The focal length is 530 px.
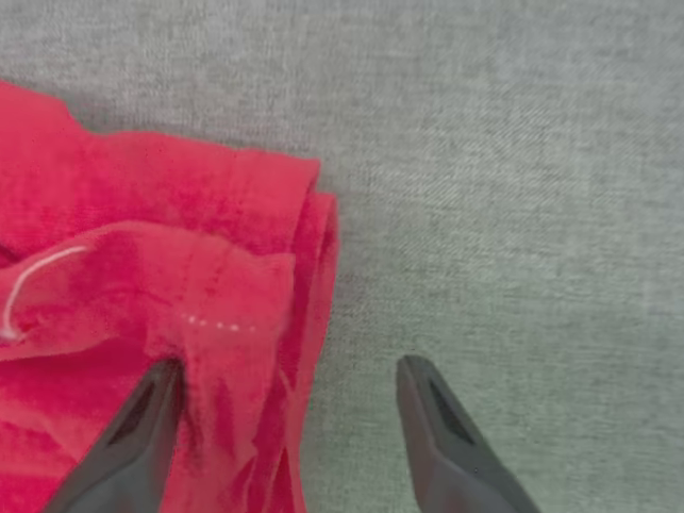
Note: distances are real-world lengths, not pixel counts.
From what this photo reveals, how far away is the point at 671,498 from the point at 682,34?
0.11 m

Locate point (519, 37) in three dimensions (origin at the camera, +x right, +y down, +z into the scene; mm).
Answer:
(41, -50, 128)

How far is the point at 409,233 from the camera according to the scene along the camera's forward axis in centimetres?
12.7

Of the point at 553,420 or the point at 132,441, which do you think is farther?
the point at 553,420

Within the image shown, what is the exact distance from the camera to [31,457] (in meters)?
0.12

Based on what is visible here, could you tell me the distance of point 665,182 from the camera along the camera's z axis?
12.7 centimetres

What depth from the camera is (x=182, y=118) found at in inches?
5.01

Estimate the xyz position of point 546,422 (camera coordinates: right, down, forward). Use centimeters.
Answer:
(4.8, 3.9, 12.7)

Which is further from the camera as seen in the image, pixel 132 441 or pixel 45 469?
pixel 45 469

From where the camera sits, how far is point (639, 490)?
128 mm

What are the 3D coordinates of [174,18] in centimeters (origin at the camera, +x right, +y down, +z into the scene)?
(-4.1, -5.9, 12.8)

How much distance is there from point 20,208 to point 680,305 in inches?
5.94

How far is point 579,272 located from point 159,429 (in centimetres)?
9.8

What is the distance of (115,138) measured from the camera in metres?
0.11

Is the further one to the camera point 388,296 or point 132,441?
point 388,296

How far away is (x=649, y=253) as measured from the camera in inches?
4.99

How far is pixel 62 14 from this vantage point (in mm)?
128

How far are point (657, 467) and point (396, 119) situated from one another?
0.333 feet

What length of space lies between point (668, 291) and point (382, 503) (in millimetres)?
83

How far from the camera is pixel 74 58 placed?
12.8 centimetres

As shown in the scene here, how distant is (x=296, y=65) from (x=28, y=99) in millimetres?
64
